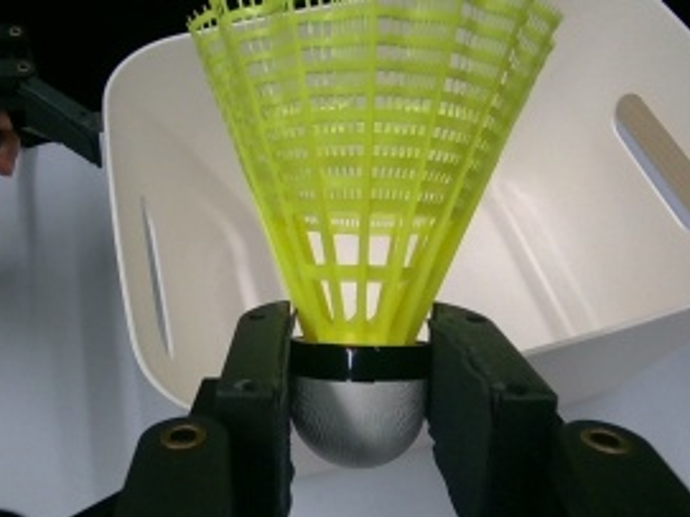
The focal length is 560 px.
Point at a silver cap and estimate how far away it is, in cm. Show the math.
Location: (357, 416)
Edge pixels: (357, 467), (359, 383)
Size in the image = √((359 - 357)² + (467 - 383)²) = 84 px
Real size ≈ 1.5 cm
Depth = focal length × real size / size in the image = 560 × 1.5 / 84 = 10.0 cm
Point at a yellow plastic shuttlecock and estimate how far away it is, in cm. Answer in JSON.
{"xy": [373, 166], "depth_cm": 8.3}
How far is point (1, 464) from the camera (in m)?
0.31
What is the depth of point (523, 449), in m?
0.07
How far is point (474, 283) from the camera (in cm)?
34.9
